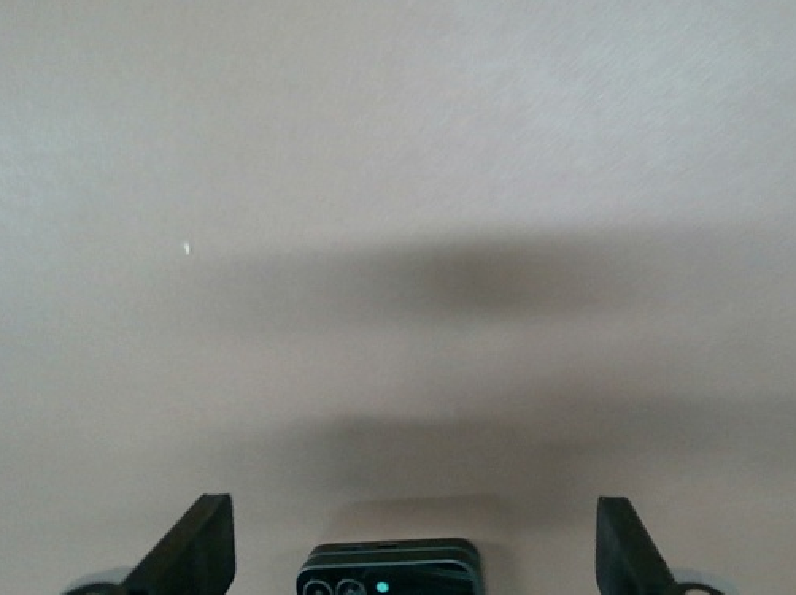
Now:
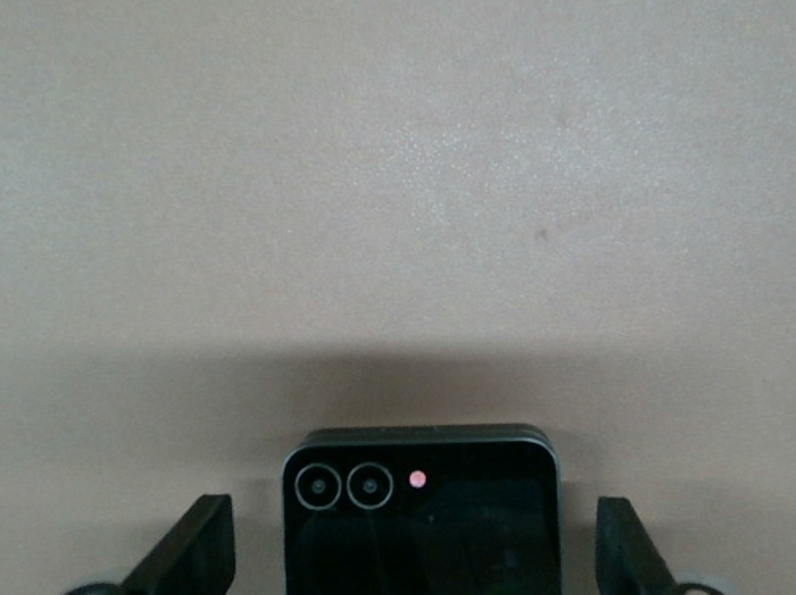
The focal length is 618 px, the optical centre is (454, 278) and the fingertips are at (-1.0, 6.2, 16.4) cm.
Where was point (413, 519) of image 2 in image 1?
out of view
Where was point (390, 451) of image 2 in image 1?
[362, 570]
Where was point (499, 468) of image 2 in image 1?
[436, 581]
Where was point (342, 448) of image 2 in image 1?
[331, 569]
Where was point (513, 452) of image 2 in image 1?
[444, 571]
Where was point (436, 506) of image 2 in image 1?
out of view
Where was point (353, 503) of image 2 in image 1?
out of view
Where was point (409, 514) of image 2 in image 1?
out of view
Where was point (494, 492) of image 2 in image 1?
out of view
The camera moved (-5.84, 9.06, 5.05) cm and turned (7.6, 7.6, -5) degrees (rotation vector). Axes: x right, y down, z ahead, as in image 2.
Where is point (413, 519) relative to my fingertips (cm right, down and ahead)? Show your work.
In image 1: out of view, so can't triangulate
Depth ≈ 15.6 cm
Right of the camera = (x − centre x) × depth ÷ focal length = (413 − 454) × 15.6 ÷ 618 = -1.0 cm
Down from the camera = (y − centre y) × depth ÷ focal length = (519 − 278) × 15.6 ÷ 618 = 6.1 cm
From the fingertips = (right, down, depth) − fingertips = (-1.0, 6.1, 15.6) − (-1.0, 6.2, 16.4) = (0.0, -0.1, -0.8) cm
Is that point where the fingertips would close? yes
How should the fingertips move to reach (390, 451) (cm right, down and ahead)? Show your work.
In image 1: (362, 570)
Lens distortion: small
Without the rotation = (362, 570) rotated by (-7.6, -7.6, 5) degrees = (233, 676)
Parallax in y = 676 − 451 = 225 px
Pixels from centre = 676 − 278 = 398 px
Depth = (focal length × move down − pixels from centre × move ahead) ÷ parallax = (618 × 9.06 − 398 × 5.05) ÷ 225 = (5599.08 − 2009.9) ÷ 225 = 3589.18 ÷ 225 = 16.0 cm
Right of the camera = (x − centre x) × depth ÷ focal length = (390 − 454) × 16.0 ÷ 618 = -1.7 cm
Down from the camera = (y − centre y) × depth ÷ focal length = (451 − 278) × 16.0 ÷ 618 = 4.5 cm
From the fingertips = (right, down, depth) − fingertips = (-1.7, 4.5, 16.0) − (-1.0, 6.2, 16.4) = (-0.7, -1.7, -0.4) cm
Is that point where the fingertips would close? maybe
